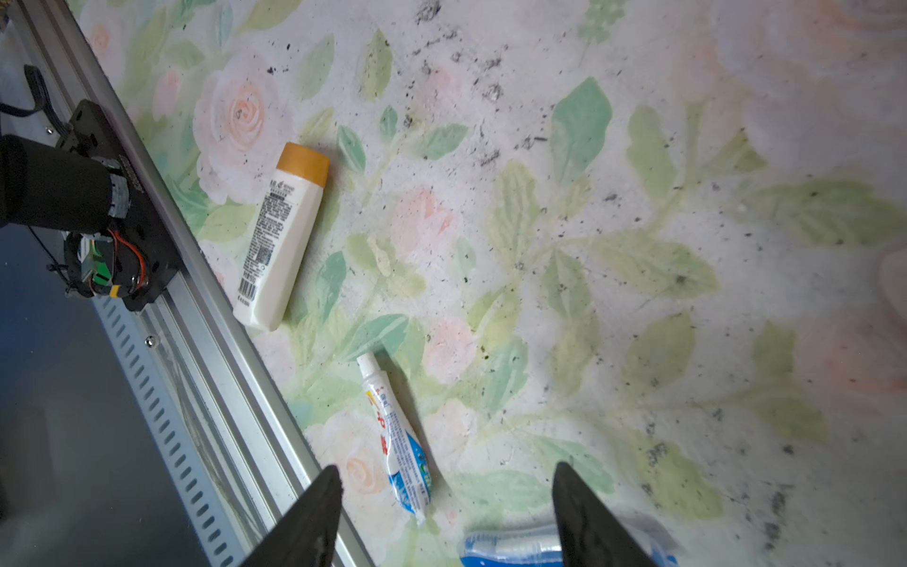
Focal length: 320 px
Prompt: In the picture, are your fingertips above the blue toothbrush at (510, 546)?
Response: yes

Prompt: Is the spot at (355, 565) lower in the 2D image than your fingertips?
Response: yes

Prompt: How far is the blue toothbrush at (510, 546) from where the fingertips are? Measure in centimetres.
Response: 12.0 centimetres

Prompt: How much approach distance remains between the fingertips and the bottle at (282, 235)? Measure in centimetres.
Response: 13.9 centimetres

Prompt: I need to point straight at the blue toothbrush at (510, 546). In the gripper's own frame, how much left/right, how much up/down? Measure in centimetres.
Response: 3.6 centimetres to the right and 10.8 centimetres down

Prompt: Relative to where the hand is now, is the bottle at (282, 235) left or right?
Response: left

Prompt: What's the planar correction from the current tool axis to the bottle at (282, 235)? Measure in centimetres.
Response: 10.8 centimetres to the left and 2.8 centimetres up

